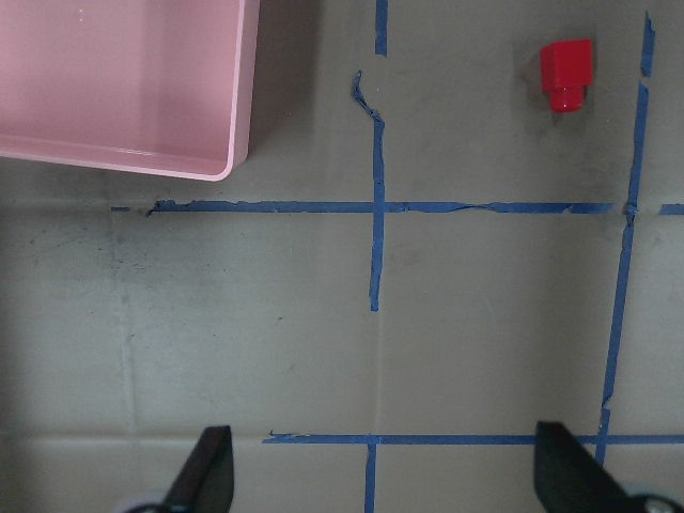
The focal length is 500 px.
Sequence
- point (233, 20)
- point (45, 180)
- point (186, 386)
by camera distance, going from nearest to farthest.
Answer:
point (233, 20) < point (45, 180) < point (186, 386)

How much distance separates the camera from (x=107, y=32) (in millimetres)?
431

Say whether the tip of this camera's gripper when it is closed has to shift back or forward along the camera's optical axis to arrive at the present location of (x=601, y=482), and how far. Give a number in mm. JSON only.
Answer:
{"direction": "back", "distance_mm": 49}

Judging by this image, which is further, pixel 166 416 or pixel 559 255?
pixel 166 416

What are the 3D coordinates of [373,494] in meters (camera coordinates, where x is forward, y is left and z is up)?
(0.526, -0.031, -0.252)

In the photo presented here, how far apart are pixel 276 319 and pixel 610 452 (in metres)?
0.38

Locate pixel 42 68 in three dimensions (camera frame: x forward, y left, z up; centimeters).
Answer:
(43.7, 26.7, 16.6)

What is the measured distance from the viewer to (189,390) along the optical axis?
0.50 metres

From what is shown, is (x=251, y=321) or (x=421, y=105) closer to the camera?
(x=421, y=105)

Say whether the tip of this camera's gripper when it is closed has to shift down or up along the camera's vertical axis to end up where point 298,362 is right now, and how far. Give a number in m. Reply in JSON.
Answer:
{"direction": "down", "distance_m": 0.049}

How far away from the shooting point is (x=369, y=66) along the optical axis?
442 mm

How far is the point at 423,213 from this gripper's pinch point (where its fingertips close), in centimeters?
32.9

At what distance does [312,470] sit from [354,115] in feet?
1.18

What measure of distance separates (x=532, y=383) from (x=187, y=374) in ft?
1.14

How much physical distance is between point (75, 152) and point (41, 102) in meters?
0.08

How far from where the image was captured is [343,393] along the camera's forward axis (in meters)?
0.50

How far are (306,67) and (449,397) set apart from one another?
1.136 feet

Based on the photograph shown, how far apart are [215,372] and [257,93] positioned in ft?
0.89

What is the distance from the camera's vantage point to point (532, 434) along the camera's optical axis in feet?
1.68

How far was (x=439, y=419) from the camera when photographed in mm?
509

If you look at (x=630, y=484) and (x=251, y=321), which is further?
(x=630, y=484)

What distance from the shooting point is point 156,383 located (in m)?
0.50

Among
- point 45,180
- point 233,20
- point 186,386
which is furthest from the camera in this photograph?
point 186,386

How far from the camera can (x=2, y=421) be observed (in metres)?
0.51

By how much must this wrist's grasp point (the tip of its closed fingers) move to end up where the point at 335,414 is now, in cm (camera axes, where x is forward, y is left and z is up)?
(34.7, 2.1, -10.3)

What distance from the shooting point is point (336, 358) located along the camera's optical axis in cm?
49.6

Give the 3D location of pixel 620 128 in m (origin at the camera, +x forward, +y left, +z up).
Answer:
(0.453, -0.252, 0.117)
